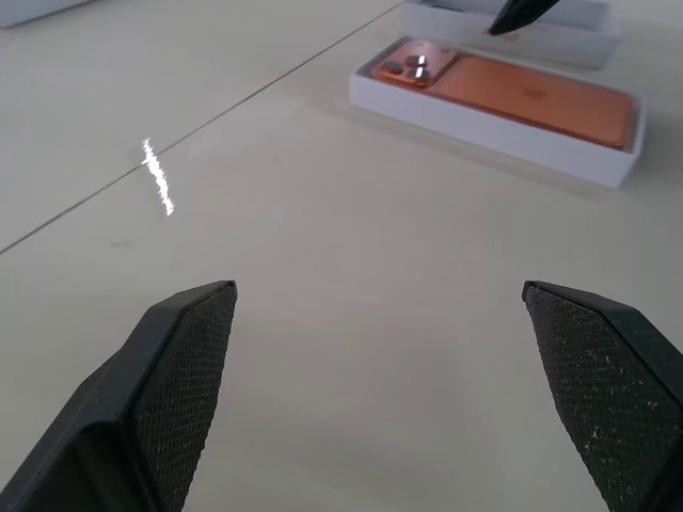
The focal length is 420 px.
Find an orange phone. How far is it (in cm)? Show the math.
Pixel: (515, 94)
Endpoints: (389, 56), (631, 123)
Size in pixels = √((631 - 389)² + (123 - 56)²) = 251 px
Real size ≈ 16.0 cm
Distance from the camera = focal length · real size / size in pixels = 420 · 16.0 / 251 = 26.8 cm
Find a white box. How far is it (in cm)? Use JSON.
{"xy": [502, 136], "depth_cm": 25.3}
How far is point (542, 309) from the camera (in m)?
0.091
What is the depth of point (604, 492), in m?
0.072
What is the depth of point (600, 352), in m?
0.074
